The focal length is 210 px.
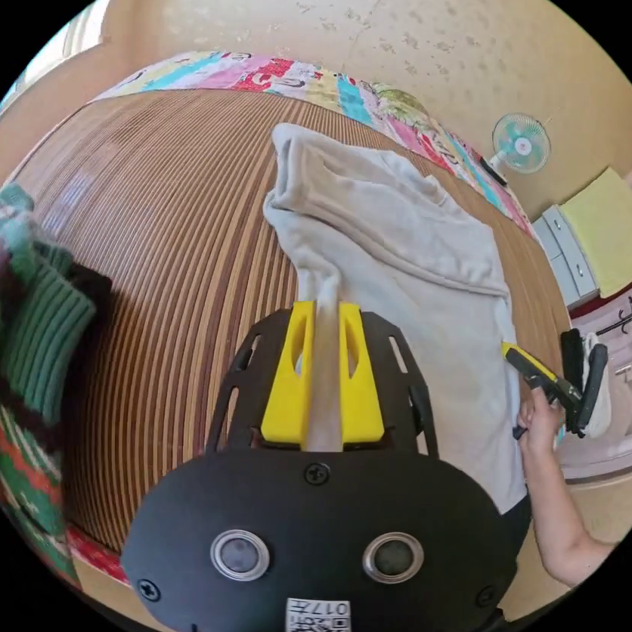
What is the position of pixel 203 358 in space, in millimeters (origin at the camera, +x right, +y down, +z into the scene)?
(-103, 39, 180)

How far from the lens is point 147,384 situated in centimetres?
15.5

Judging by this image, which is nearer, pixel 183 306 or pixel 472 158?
pixel 183 306

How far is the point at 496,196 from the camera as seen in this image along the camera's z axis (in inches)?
29.21

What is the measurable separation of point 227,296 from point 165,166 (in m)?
0.262

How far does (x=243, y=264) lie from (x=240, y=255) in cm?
1.4

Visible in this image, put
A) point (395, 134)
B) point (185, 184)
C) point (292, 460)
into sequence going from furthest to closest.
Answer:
point (395, 134)
point (185, 184)
point (292, 460)

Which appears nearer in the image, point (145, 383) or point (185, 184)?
point (145, 383)

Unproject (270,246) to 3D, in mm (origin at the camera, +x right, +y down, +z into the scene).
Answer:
(-55, -81, 242)

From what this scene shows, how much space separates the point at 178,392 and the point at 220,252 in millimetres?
150

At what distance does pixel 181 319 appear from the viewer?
18.5 cm

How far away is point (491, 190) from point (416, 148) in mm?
570

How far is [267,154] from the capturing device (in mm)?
306

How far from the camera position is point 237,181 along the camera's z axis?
10.42 inches

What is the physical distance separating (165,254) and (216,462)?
23.1 cm

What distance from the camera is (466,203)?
1.732 feet

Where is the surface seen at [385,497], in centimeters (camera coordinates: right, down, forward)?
(1.7, 4.7, 4.1)

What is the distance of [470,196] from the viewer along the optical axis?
1.885ft

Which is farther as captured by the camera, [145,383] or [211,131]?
[211,131]

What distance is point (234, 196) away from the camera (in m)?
0.253

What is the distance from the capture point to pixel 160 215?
8.36 inches

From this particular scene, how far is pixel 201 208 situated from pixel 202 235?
0.156 feet

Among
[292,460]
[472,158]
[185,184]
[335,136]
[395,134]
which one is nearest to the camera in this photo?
[292,460]
